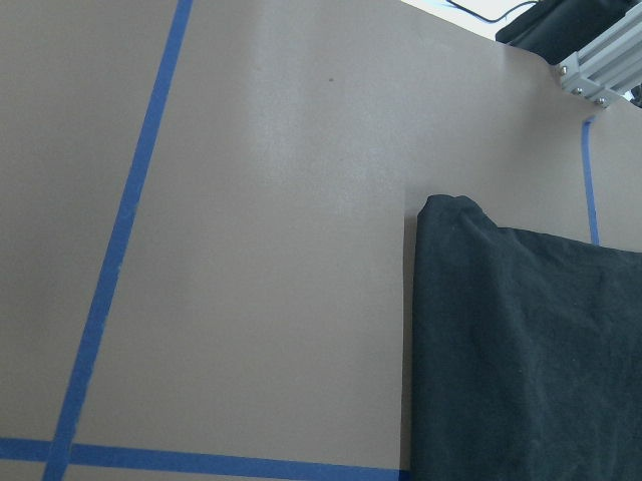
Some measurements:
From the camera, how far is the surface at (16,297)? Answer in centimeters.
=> 24.9 cm.
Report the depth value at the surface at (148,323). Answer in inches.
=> 10.6 in.
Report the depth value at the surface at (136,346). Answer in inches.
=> 10.4 in.
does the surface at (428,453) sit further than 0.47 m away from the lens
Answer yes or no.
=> No.
